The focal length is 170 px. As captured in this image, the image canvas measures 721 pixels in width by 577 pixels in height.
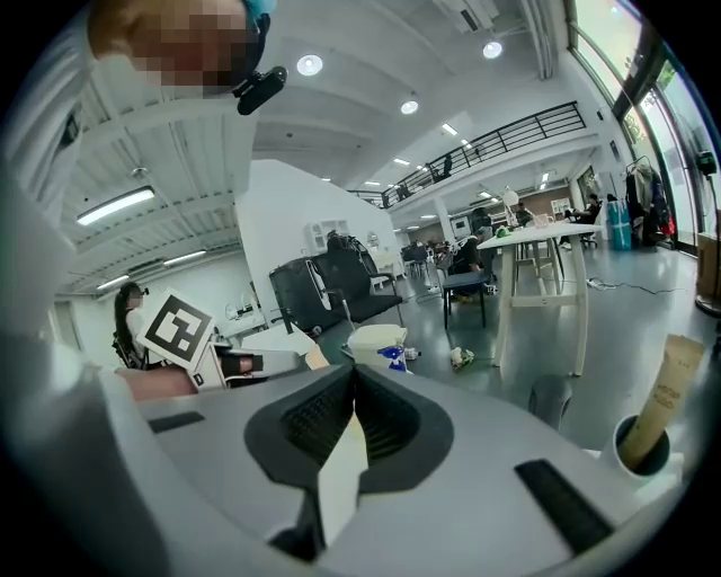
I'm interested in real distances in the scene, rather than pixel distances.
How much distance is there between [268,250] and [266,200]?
1036mm

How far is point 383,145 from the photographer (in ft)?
17.406

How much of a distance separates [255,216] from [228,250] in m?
2.648

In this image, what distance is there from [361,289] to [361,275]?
0.477ft

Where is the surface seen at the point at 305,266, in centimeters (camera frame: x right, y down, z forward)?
(-71.3, -22.8, 220.1)

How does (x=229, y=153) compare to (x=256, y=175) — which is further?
(x=256, y=175)

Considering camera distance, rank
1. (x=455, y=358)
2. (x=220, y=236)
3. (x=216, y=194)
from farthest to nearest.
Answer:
(x=220, y=236) → (x=216, y=194) → (x=455, y=358)

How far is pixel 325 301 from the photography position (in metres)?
2.315

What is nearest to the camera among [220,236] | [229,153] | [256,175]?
[229,153]

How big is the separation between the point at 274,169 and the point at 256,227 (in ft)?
5.080

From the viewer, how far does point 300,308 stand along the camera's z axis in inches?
83.63

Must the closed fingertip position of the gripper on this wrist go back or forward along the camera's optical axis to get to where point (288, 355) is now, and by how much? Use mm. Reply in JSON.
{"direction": "forward", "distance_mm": 109}

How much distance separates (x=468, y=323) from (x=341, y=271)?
129.0 cm

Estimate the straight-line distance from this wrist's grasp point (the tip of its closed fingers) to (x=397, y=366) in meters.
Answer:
0.214

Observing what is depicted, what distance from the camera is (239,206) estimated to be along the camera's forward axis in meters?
2.211

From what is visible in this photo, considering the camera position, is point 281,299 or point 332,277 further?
point 281,299

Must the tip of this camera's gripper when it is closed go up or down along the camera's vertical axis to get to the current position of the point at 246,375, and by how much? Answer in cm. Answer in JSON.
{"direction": "down", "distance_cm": 5.0}

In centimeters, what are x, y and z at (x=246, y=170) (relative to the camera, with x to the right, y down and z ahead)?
(-143.6, -143.3, 168.7)

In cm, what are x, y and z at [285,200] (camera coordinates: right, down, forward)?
(-145.8, -165.2, 301.4)

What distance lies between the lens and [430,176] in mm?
5219

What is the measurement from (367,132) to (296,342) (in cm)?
711.7

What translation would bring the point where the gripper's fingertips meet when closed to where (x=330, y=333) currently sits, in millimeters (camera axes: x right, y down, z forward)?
(-375, 603, 2084)

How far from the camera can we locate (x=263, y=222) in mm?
2576

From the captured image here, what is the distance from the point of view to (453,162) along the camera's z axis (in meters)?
4.477

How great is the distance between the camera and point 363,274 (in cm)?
172.2

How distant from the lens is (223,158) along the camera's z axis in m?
1.504

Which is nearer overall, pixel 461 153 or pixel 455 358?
pixel 455 358
